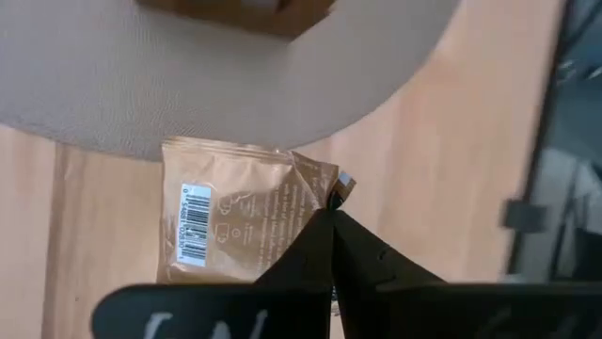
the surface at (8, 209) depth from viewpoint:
12.7 cm
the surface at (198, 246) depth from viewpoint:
10.3 cm
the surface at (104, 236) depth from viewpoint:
14.2 cm
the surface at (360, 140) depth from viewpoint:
19.2 cm
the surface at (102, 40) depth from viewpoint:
13.2 cm
